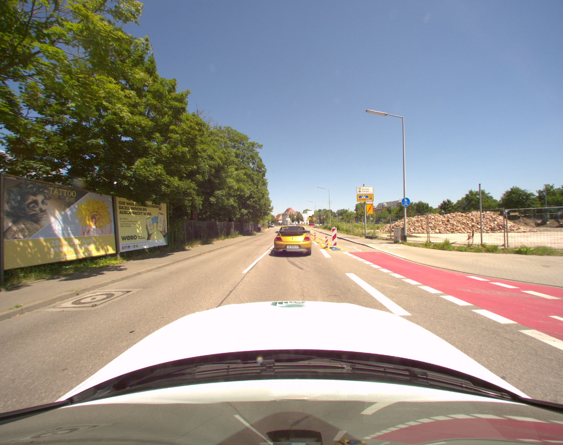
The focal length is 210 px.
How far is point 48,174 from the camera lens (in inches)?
325

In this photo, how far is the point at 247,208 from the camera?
31.7m

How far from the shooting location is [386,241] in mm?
15800

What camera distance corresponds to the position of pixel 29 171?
812cm

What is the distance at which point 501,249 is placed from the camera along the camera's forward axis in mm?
9951

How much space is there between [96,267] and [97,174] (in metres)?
5.36

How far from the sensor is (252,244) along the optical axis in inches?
664

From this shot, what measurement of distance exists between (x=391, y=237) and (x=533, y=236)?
38.5 feet

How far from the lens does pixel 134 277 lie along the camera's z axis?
6813 mm

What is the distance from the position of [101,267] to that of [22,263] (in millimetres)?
1948

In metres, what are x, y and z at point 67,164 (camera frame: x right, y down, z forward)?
(-10.72, -2.74, 10.37)

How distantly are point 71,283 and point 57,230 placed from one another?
2790mm

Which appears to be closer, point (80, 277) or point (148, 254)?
point (80, 277)

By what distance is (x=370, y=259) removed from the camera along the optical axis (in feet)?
29.2

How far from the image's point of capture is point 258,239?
22906 mm

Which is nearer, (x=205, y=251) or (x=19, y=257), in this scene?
(x=19, y=257)

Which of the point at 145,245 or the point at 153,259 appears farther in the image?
the point at 145,245

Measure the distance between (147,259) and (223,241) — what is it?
1055 centimetres

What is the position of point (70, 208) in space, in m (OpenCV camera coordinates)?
(-7.78, -0.47, 7.64)

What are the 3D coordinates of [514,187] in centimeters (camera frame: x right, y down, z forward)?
(6672, -967, 6149)

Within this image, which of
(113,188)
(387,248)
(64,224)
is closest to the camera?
(64,224)

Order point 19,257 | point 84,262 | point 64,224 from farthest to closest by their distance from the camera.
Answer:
point 84,262, point 64,224, point 19,257

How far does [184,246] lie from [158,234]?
1.94 meters
